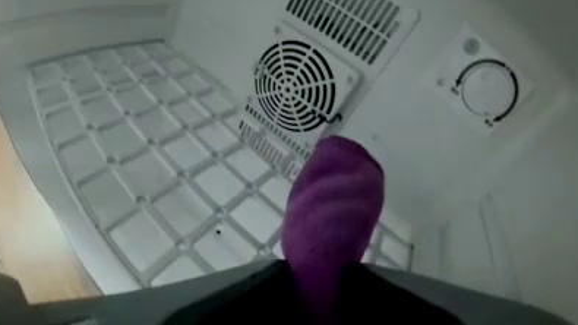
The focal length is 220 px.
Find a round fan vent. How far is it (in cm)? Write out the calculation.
Location: (296, 91)
Edge pixels: (295, 41), (295, 131)
Size in pixels = 131 - 41 = 90 px
Real size ≈ 7.7 cm
Depth = focal length × real size / size in pixels = 220 × 7.7 / 90 = 18.8 cm
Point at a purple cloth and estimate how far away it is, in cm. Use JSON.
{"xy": [335, 199], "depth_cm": 11.0}
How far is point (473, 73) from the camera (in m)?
0.13
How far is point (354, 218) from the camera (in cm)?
10.7
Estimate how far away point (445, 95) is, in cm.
14.5
